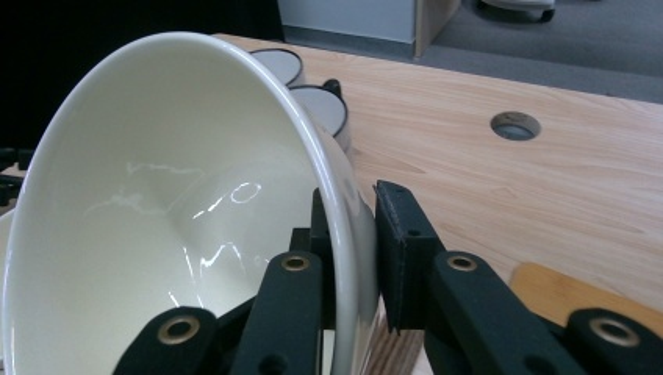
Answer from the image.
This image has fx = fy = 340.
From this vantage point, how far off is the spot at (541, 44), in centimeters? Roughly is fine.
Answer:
148 cm.
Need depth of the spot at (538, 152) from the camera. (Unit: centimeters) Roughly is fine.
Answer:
33 cm.
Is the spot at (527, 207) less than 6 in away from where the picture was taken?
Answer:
No.
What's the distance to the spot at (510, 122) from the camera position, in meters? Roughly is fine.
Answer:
0.37 m.
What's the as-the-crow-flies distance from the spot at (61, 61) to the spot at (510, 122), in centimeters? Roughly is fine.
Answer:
142 cm.
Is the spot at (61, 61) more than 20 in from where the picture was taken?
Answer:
Yes.
